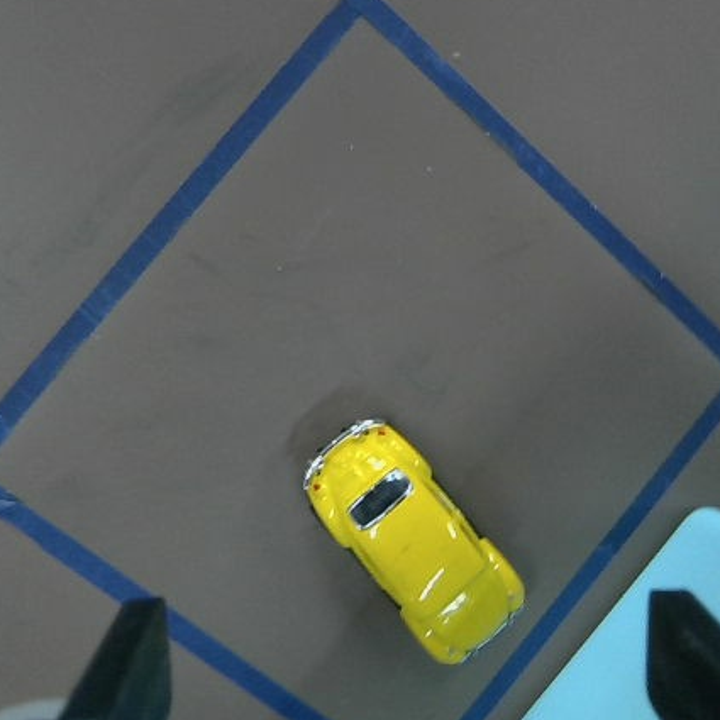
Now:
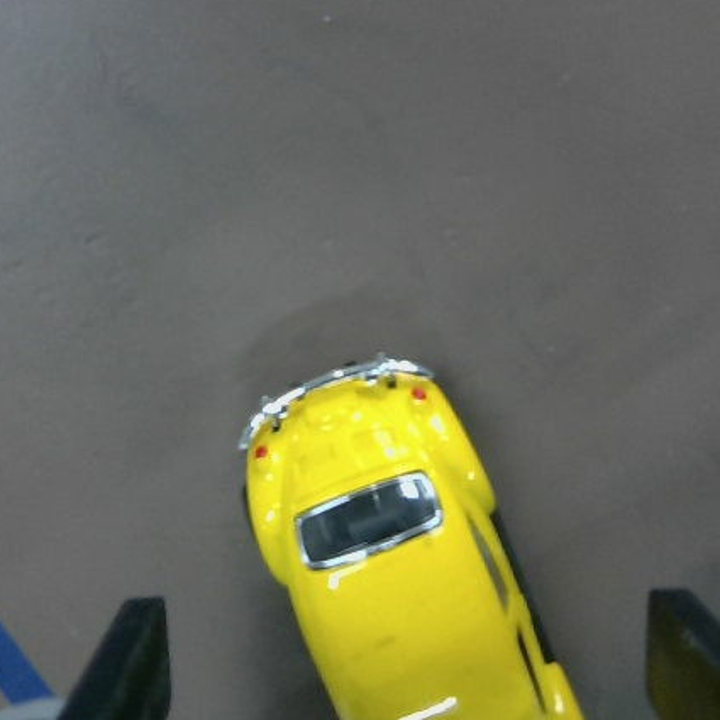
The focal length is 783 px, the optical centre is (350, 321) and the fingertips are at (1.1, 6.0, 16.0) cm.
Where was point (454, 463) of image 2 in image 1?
[408, 459]
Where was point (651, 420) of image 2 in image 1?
[489, 404]
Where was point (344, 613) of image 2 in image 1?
[383, 544]
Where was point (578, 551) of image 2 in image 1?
[476, 479]
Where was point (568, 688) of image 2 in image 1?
[494, 549]
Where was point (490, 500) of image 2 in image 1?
[429, 470]
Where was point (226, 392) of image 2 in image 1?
[283, 464]
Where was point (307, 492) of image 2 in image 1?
[347, 497]
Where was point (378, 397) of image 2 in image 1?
[363, 441]
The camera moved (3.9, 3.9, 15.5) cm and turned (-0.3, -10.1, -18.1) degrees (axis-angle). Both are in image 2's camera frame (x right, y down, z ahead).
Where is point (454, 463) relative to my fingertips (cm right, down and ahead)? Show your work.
Same point in image 1: (408, 459)
Lens distortion: small
Without the rotation = (408, 459) rotated by (0.3, 10.1, 18.1) degrees = (501, 492)
Disparity in x = 501 - 454 = 47 px
Pixels from centre = 501 - 350 = 151 px
Depth = (focal length × move right - pixels from centre × move ahead) / disparity = (783 × 3.9 - 151 × 15.5) / 47 = (3053.7 - 2340.5) / 47 = 713.2 / 47 = 15.2 cm
Right of the camera = (x - centre x) × depth / focal length = (454 - 350) × 15.2 / 783 = 2.0 cm
Down from the camera = (y - centre y) × depth / focal length = (463 - 321) × 15.2 / 783 = 2.8 cm
From the fingertips = (right, down, depth) - fingertips = (2.0, 2.8, 15.2) - (1.1, 6.0, 16.0) = (0.9, -3.2, -0.8) cm
Between the fingers? no
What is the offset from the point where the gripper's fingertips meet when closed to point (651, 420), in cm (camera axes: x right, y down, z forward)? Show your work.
Same point in image 1: (489, 404)
Lens distortion: small
Without the rotation = (489, 404) rotated by (0.3, 10.1, 18.1) degrees = (601, 467)
Disparity in x = 601 - 651 = -50 px
Pixels from centre = 601 - 350 = 251 px
Depth = (focal length × move right - pixels from centre × move ahead) / disparity = (783 × 3.9 - 251 × 15.5) / (-50) = (3053.7 - 3890.5) / (-50) = -836.8 / (-50) = 16.7 cm
Right of the camera = (x - centre x) × depth / focal length = (651 - 350) × 16.7 / 783 = 6.4 cm
Down from the camera = (y - centre y) × depth / focal length = (420 - 321) × 16.7 / 783 = 2.1 cm
From the fingertips = (right, down, depth) - fingertips = (6.4, 2.1, 16.7) - (1.1, 6.0, 16.0) = (5.3, -3.9, 0.7) cm
Between the fingers? no
